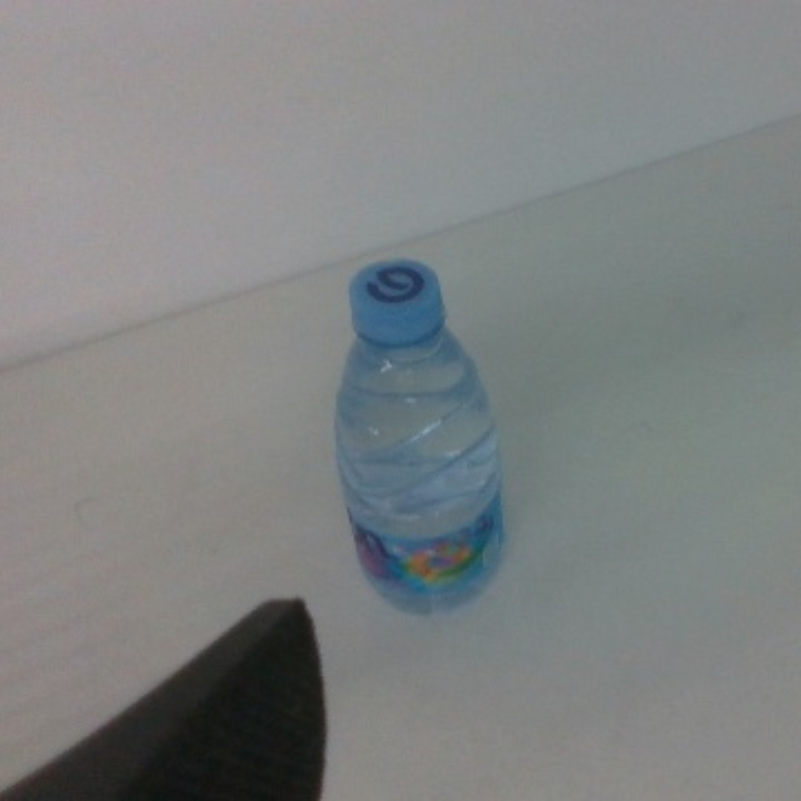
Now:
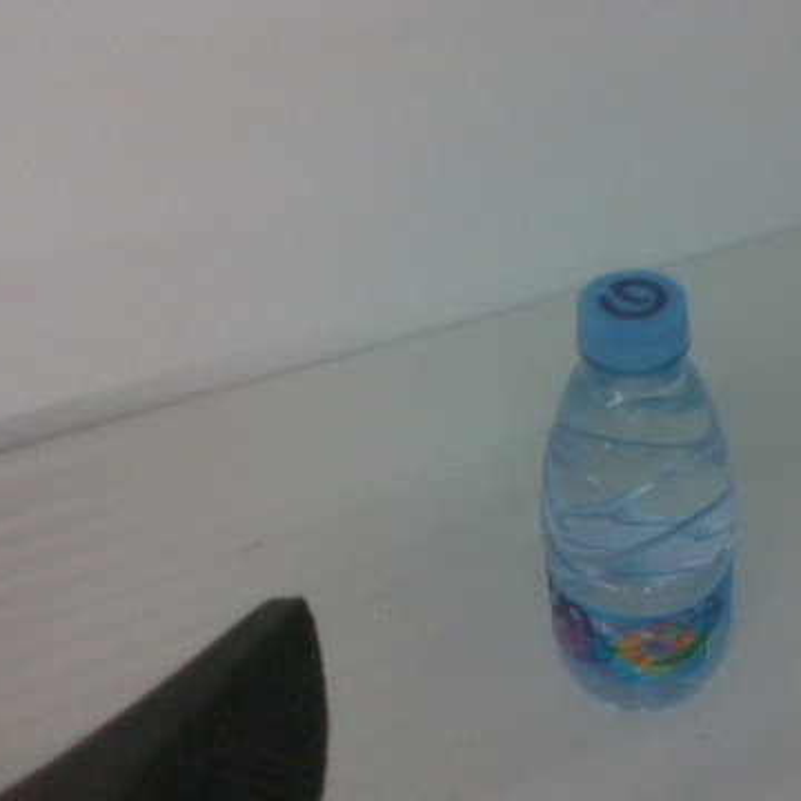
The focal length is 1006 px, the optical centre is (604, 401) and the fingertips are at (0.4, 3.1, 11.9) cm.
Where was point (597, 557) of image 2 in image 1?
[385, 494]
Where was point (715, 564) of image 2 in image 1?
[483, 491]
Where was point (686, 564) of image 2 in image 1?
[458, 493]
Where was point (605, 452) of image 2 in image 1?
[382, 409]
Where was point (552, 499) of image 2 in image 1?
[344, 449]
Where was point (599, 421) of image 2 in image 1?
[376, 382]
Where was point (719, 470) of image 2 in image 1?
[481, 414]
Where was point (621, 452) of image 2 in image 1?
[396, 407]
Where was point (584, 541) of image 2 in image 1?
[373, 482]
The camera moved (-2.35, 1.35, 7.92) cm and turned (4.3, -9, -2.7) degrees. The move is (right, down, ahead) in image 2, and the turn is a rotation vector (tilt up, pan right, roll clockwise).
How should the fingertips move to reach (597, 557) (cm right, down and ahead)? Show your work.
In image 1: (385, 494)
Lens distortion: small
With the camera's turn undone = (385, 494) rotated by (-4.3, 9, 2.7) degrees = (539, 561)
Shift in x = 539 - 597 = -58 px
Pixels from centre = 539 - 604 = -65 px
Depth = (focal length * move right - pixels from centre * move ahead) / shift = (1006 * (-2.35) - (-65) * 7.92) / (-58) = (-2364.1 - (-514.8)) / (-58) = -1849.3 / (-58) = 31.9 cm
Right of the camera = (x - centre x) * depth / focal length = (597 - 604) * 31.9 / 1006 = -0.2 cm
Down from the camera = (y - centre y) * depth / focal length = (557 - 401) * 31.9 / 1006 = 4.9 cm
From the fingertips = (right, down, depth) - fingertips = (-0.2, 4.9, 31.9) - (0.4, 3.1, 11.9) = (-0.6, 1.8, 20.0) cm
Between the fingers? no
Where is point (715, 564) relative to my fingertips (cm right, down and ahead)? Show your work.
In image 1: (483, 491)
Lens distortion: small
With the camera's turn undone = (483, 491) rotated by (-4.3, 9, 2.7) degrees = (635, 565)
Shift in x = 635 - 715 = -80 px
Pixels from centre = 635 - 604 = 31 px
Depth = (focal length * move right - pixels from centre * move ahead) / shift = (1006 * (-2.35) - 31 * 7.92) / (-80) = (-2364.1 - 245.52) / (-80) = -2609.62 / (-80) = 32.6 cm
Right of the camera = (x - centre x) * depth / focal length = (715 - 604) * 32.6 / 1006 = 3.6 cm
Down from the camera = (y - centre y) * depth / focal length = (564 - 401) * 32.6 / 1006 = 5.3 cm
From the fingertips = (right, down, depth) - fingertips = (3.6, 5.3, 32.6) - (0.4, 3.1, 11.9) = (3.2, 2.2, 20.7) cm
Between the fingers? no
